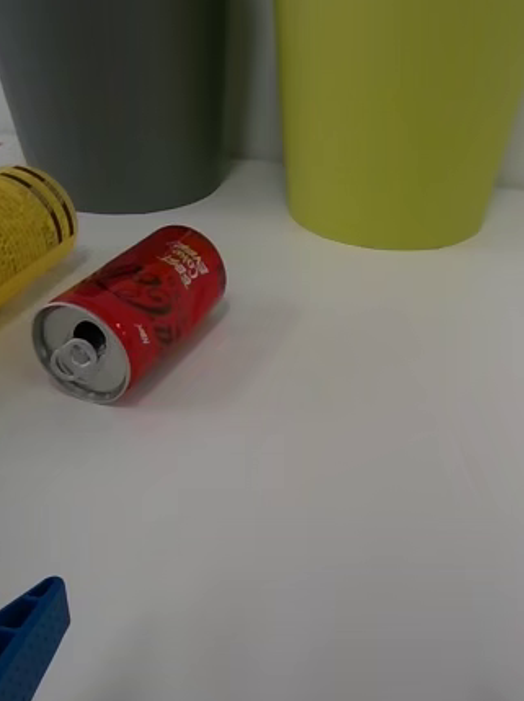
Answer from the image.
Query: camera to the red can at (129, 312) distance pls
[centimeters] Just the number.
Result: 29.7
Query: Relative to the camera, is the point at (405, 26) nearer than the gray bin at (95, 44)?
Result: yes
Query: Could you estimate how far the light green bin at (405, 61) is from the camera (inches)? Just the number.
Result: 15.3
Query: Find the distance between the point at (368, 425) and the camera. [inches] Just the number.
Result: 11.8
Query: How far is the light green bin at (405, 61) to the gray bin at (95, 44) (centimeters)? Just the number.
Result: 20.2
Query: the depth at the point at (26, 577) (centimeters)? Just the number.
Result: 22.8
